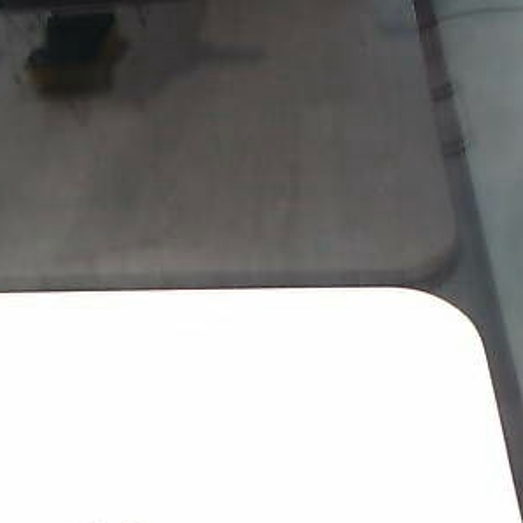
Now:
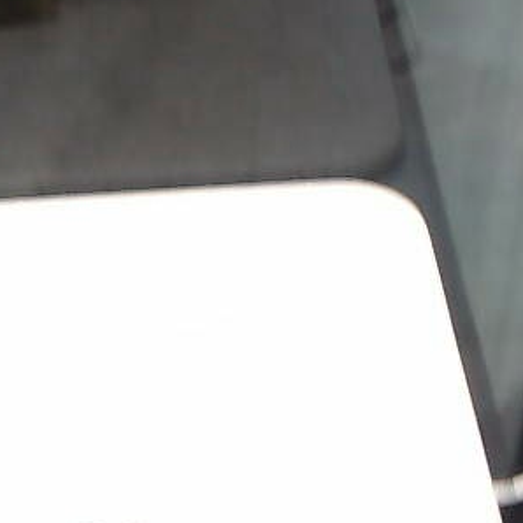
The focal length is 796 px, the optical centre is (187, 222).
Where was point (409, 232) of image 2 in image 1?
[464, 351]
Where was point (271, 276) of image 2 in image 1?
[326, 392]
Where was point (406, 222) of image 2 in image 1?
[461, 338]
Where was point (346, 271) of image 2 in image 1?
[401, 391]
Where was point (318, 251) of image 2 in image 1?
[373, 367]
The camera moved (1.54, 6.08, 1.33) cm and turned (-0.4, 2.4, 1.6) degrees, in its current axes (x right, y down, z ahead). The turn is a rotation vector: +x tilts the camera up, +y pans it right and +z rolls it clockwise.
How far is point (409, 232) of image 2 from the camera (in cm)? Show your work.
In image 1: (464, 351)
Lens distortion: small
With the camera's turn undone = (464, 351) rotated by (0.4, -2.4, -1.6) degrees = (430, 336)
Shift in y = 336 - 232 = 104 px
Pixels from centre = 336 - 222 = 114 px
Depth = (focal length × move down - pixels from centre × move ahead) / shift = (796 × 6.08 - 114 × 1.33) / 104 = (4839.68 - 151.62) / 104 = 4688.06 / 104 = 45.1 cm
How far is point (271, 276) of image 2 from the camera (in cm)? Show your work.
In image 1: (326, 392)
Lens distortion: small
With the camera's turn undone = (326, 392) rotated by (0.4, -2.4, -1.6) degrees = (296, 382)
Shift in y = 382 - 276 = 106 px
Pixels from centre = 382 - 222 = 160 px
Depth = (focal length × move down - pixels from centre × move ahead) / shift = (796 × 6.08 - 160 × 1.33) / 106 = (4839.68 - 212.8) / 106 = 4626.88 / 106 = 43.6 cm
